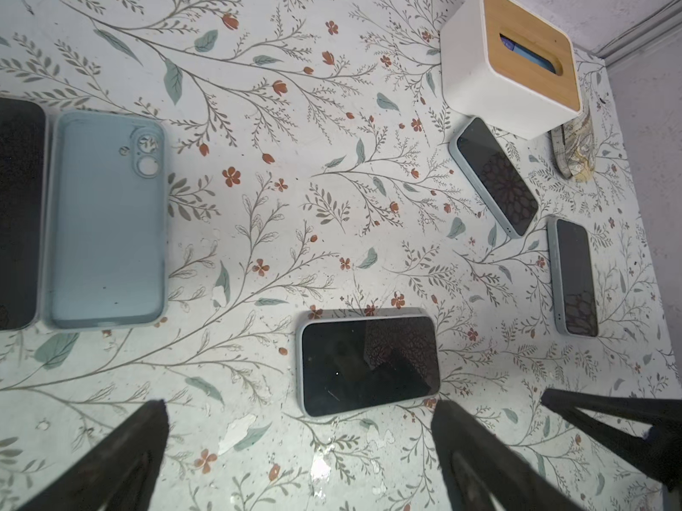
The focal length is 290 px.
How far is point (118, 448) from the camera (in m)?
0.069
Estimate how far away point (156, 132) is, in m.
0.234
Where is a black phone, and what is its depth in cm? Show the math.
Location: (570, 258)
Edge pixels: (566, 220), (577, 335)
Size in pixels = √((577 − 566)² + (335 − 220)²) = 116 px
True size ≈ 14.6 cm
Depth = focal length × true size / size in pixels = 290 × 14.6 / 116 = 36.5 cm
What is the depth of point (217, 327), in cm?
22.6
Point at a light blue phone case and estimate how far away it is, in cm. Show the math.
Location: (104, 275)
Edge pixels: (103, 327), (108, 113)
Size in pixels = √((108 − 103)² + (327 − 113)²) = 214 px
True size ≈ 15.4 cm
Depth = focal length × true size / size in pixels = 290 × 15.4 / 214 = 20.9 cm
